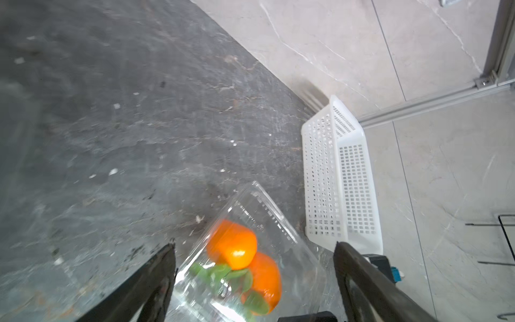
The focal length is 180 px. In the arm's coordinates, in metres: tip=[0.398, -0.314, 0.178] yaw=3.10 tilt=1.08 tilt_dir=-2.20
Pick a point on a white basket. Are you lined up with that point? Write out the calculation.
White basket: pixel (342, 213)
Going straight down, the gripper lands at: (151, 240)
Gap right in the image ≈ 0.285 m
Gap up in the image ≈ 0.034 m
Image right, in the arm's axes = (cos(yaw), sin(yaw)) = (cos(3.10), sin(3.10)) = (-0.999, 0.042)
Image up, in the arm's axes = (-sin(yaw), cos(yaw)) = (-0.042, -0.999)
Move = gap right · image right + gap up · image up = 0.285 · (-0.999, 0.042) + 0.034 · (-0.042, -0.999) = (-0.286, -0.022) m
New position = tip + move = (0.398, -0.314) + (-0.286, -0.022) = (0.112, -0.336) m
Distance to move = √((-0.286)² + (-0.022)²) = 0.287 m
Lined up (within 0.02 m)? 0.287 ≥ 0.02, so no
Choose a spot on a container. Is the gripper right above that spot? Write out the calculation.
Container: pixel (251, 209)
Going straight down, the gripper lands at: (151, 240)
Gap right in the image ≈ 0.150 m
Gap up in the image ≈ 0.039 m
Image right, in the arm's axes = (cos(yaw), sin(yaw)) = (cos(3.10), sin(3.10)) = (-0.999, 0.042)
Image up, in the arm's axes = (-sin(yaw), cos(yaw)) = (-0.042, -0.999)
Move = gap right · image right + gap up · image up = 0.150 · (-0.999, 0.042) + 0.039 · (-0.042, -0.999) = (-0.151, -0.033) m
New position = tip + move = (0.398, -0.314) + (-0.151, -0.033) = (0.247, -0.347) m
Distance to move = √((-0.151)² + (-0.033)²) = 0.155 m
Lined up (within 0.02 m)? 0.155 ≥ 0.02, so no
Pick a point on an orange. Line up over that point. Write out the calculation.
Orange: pixel (231, 248)
Going straight down, the gripper lands at: (151, 240)
Gap right in the image ≈ 0.071 m
Gap up in the image ≈ -0.009 m
Image right, in the arm's axes = (cos(yaw), sin(yaw)) = (cos(3.10), sin(3.10)) = (-0.999, 0.042)
Image up, in the arm's axes = (-sin(yaw), cos(yaw)) = (-0.042, -0.999)
Move = gap right · image right + gap up · image up = 0.071 · (-0.999, 0.042) + (-0.009) · (-0.042, -0.999) = (-0.071, 0.012) m
New position = tip + move = (0.398, -0.314) + (-0.071, 0.012) = (0.327, -0.302) m
Distance to move = √((-0.071)² + 0.012²) = 0.072 m
Already lined up (within 0.02 m)? 0.072 ≥ 0.02, so no
